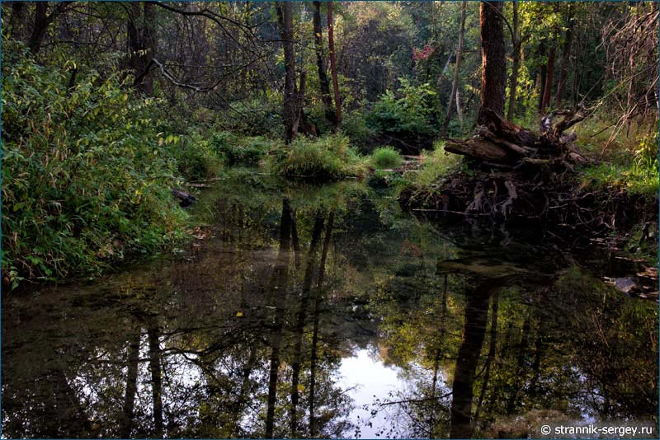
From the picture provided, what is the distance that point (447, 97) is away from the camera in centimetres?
2970

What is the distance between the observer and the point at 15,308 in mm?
4266

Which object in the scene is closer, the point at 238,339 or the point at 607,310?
the point at 238,339

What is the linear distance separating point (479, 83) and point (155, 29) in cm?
2140

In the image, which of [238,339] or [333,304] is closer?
[238,339]

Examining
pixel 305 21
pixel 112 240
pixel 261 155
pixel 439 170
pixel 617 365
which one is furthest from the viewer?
pixel 305 21

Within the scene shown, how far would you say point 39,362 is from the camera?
11.2 ft

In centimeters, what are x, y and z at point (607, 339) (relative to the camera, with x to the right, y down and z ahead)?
(214, 92, 414)

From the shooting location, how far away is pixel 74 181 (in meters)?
5.21

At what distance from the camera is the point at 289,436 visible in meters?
2.85

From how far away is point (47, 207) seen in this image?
16.8ft

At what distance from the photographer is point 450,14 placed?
1095 inches

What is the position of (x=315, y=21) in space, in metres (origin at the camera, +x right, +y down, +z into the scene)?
(-0.59, -8.13, 22.03)

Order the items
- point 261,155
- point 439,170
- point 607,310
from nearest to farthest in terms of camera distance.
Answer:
point 607,310 → point 439,170 → point 261,155

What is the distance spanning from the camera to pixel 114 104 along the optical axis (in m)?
6.22

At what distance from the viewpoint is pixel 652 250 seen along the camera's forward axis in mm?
6688

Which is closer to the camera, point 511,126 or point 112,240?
point 112,240

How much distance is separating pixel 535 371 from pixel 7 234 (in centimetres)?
438

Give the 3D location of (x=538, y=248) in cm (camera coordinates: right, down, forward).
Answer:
(285, 39, 736)

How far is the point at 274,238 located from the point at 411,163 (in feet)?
39.1

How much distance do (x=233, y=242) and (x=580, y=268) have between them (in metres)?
4.37

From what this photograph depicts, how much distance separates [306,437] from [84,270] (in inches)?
133

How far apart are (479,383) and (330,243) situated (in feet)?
14.7
